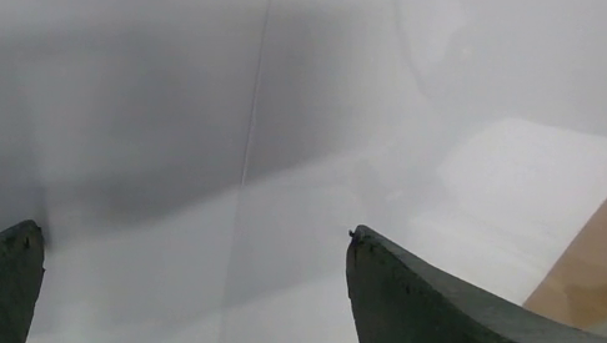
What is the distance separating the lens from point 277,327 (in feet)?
0.696

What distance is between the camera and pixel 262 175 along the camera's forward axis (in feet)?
0.577

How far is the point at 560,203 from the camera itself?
275 mm

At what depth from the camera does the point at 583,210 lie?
0.945 feet

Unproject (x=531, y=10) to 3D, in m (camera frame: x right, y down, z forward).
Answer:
(0.080, -0.058, 0.207)

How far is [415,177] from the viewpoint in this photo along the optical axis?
21.5 centimetres

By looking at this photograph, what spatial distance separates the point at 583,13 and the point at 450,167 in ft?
0.251

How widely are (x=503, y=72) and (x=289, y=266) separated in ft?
0.353

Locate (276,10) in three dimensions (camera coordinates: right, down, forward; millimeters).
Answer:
(-8, -45, 152)

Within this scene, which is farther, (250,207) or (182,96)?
(250,207)

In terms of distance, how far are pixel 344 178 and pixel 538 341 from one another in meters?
0.119

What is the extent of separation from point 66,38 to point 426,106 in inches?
4.97

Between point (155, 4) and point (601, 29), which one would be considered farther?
point (601, 29)

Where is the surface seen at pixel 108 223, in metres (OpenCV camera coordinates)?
(-0.058, 0.016, 0.153)

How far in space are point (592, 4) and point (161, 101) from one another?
172 millimetres

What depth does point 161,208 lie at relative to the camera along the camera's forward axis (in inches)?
6.33

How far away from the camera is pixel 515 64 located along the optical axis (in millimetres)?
215

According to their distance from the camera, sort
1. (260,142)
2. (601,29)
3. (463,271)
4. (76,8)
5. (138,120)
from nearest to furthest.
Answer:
(76,8), (138,120), (260,142), (601,29), (463,271)

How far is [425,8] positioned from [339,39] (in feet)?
0.108

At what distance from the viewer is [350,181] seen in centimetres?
19.8

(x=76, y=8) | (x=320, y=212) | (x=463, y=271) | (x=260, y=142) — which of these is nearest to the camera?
(x=76, y=8)

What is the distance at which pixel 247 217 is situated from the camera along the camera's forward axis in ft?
0.591

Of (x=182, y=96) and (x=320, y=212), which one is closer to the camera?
(x=182, y=96)
